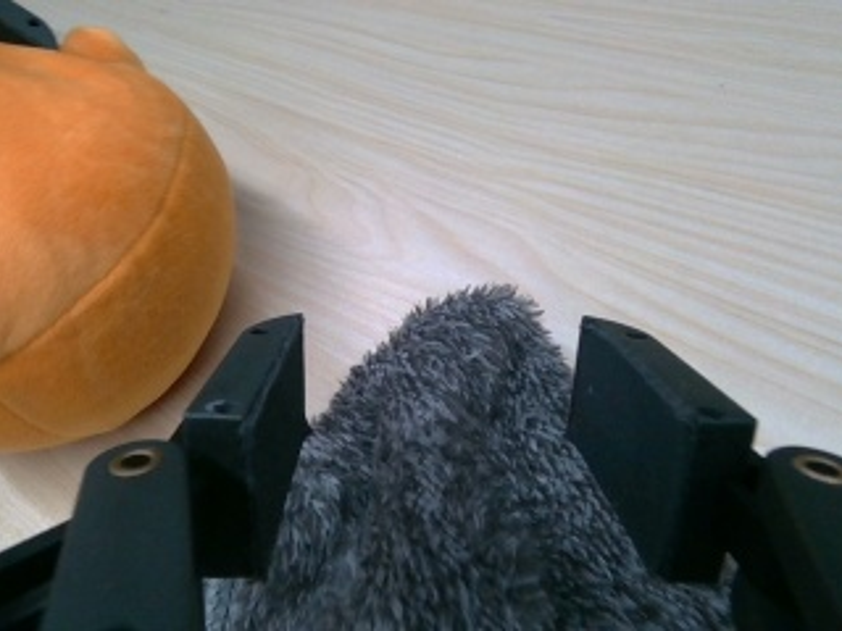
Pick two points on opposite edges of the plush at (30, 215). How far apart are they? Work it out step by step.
True span ~ 11.1 cm
Opposite edges: (30, 48), (30, 448)
Apparent span = 448 - 48 = 400 px
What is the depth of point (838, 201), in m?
0.195
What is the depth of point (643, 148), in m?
0.229
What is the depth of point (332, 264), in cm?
21.8
